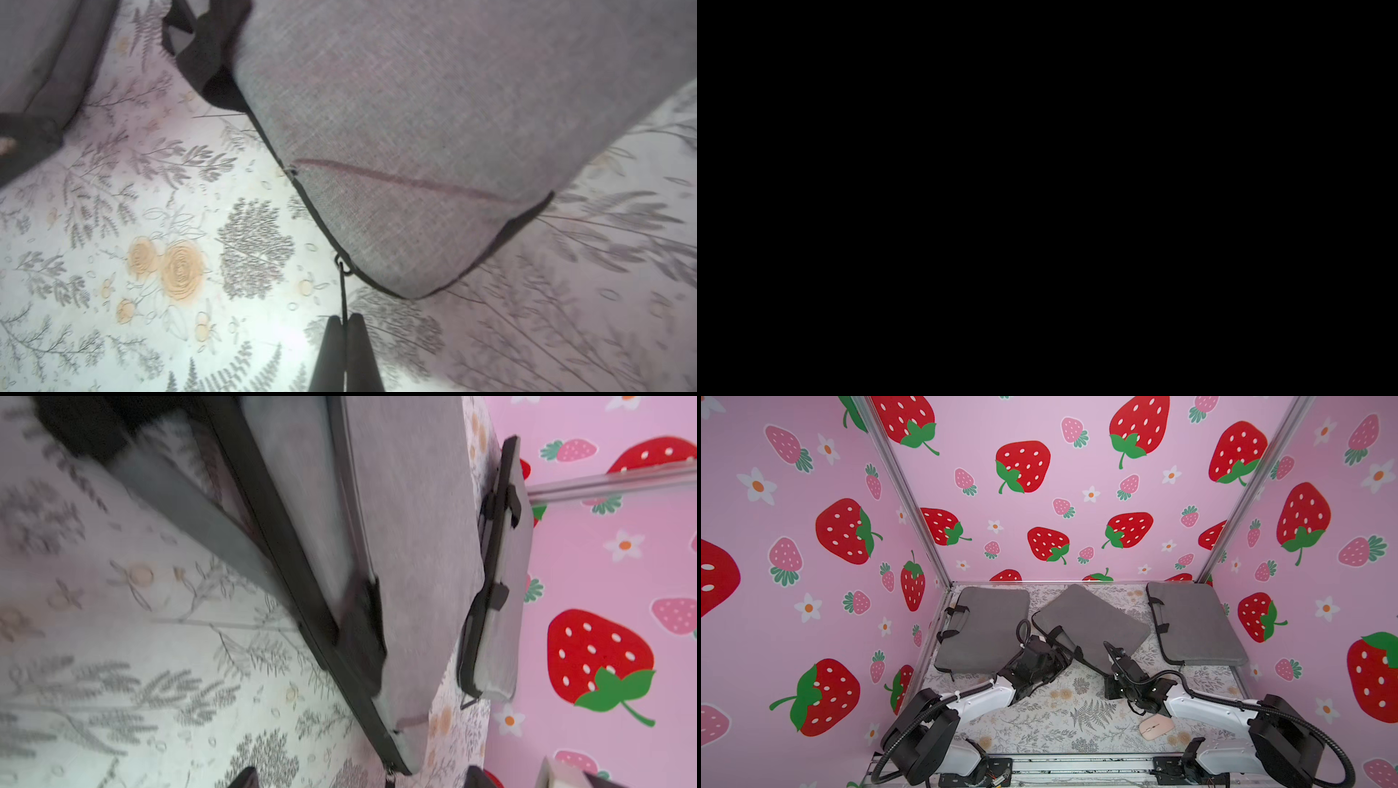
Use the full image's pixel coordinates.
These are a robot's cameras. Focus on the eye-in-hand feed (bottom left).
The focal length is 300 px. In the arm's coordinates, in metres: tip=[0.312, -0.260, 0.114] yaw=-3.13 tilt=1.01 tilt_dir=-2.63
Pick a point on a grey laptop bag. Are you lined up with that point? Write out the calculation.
Grey laptop bag: at (411, 510)
Spot straight below the gripper: (202, 704)
Offset right in the picture ≈ 0.131 m
Offset up in the picture ≈ 0.107 m
Picture right, in the arm's axes = (cos(yaw), sin(yaw)) = (cos(-3.13), sin(-3.13)) = (-1.000, -0.012)
Picture up, in the arm's axes = (-sin(yaw), cos(yaw)) = (0.012, -1.000)
Move = offset right × picture right + offset up × picture up = 0.131 × (-1.000, -0.012) + 0.107 × (0.012, -1.000) = (-0.130, -0.109) m
New position = tip + move = (0.312, -0.260) + (-0.130, -0.109) = (0.182, -0.369) m
Length of the move = √((-0.130)² + (-0.109)²) = 0.170 m
Lined up (within 0.02 m)? 0.170 ≥ 0.02, so no
